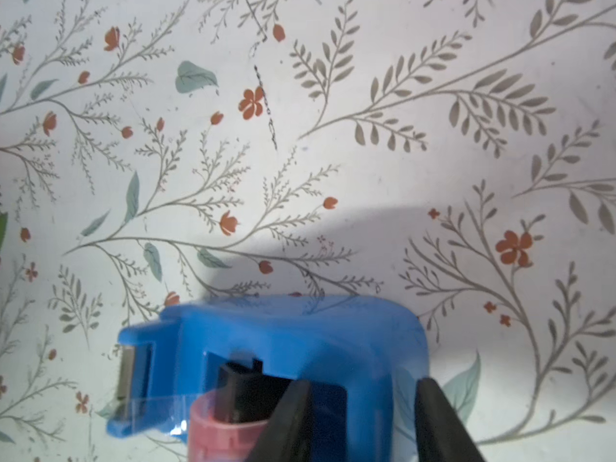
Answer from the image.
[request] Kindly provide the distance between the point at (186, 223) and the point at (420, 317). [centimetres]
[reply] 13.5
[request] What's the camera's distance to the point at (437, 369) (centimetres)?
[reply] 12.6
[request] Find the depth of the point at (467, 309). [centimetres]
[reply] 12.2
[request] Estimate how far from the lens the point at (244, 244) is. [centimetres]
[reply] 17.6
